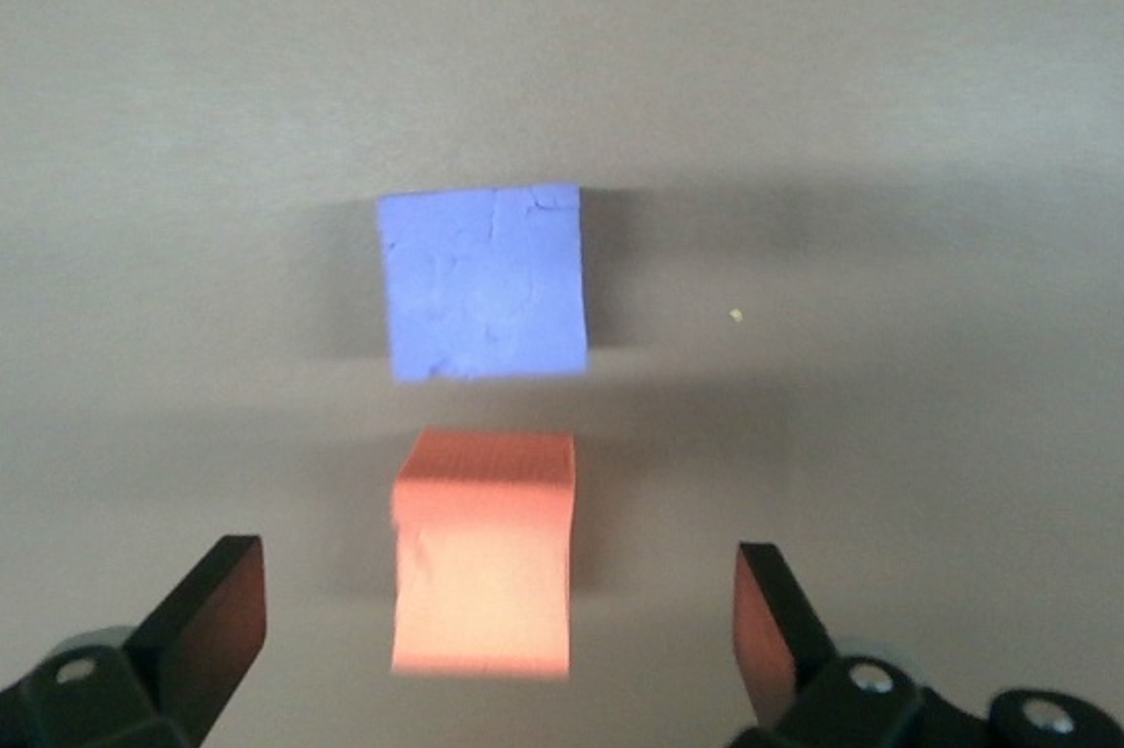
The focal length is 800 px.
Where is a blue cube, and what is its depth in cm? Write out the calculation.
Position in the image: (483, 264)
Edges: (388, 289), (580, 278)
Span in the image = √((580 - 388)² + (289 - 278)²) = 192 px
Actual span ≈ 5.9 cm
Depth = focal length · actual span / span in the image = 800 · 5.9 / 192 = 24.6 cm
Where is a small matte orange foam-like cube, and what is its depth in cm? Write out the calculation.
Position in the image: (483, 501)
Edges: (477, 673), (485, 434)
Span in the image = √((485 - 477)² + (673 - 434)²) = 239 px
Actual span ≈ 8.1 cm
Depth = focal length · actual span / span in the image = 800 · 8.1 / 239 = 27.1 cm
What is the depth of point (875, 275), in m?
0.302
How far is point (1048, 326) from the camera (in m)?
0.304
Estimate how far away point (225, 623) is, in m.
0.132
